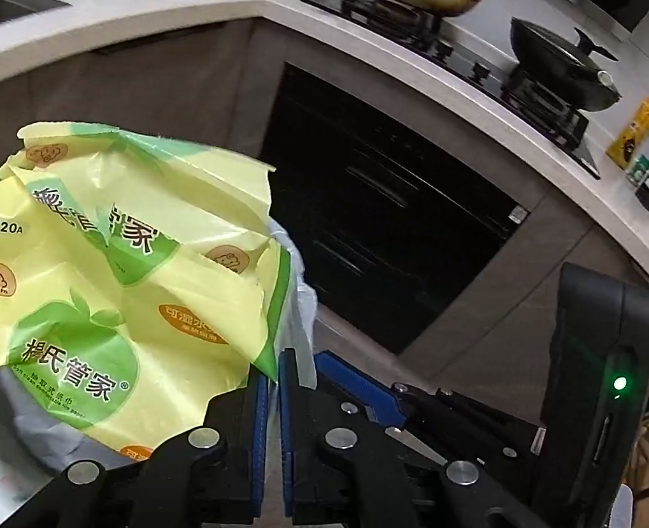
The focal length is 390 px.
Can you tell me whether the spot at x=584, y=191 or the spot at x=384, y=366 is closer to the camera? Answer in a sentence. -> Between the spot at x=584, y=191 and the spot at x=384, y=366, the one more in the foreground is the spot at x=584, y=191.
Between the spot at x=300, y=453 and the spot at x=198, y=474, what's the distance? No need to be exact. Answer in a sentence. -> Taking depth into account, the spot at x=300, y=453 and the spot at x=198, y=474 are 2 cm apart.
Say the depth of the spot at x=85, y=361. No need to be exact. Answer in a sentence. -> The spot at x=85, y=361 has a depth from the camera of 11 cm.
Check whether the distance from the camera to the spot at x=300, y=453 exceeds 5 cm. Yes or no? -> yes
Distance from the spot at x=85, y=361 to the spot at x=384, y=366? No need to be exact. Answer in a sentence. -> From the spot at x=384, y=366 to the spot at x=85, y=361 it is 111 cm.
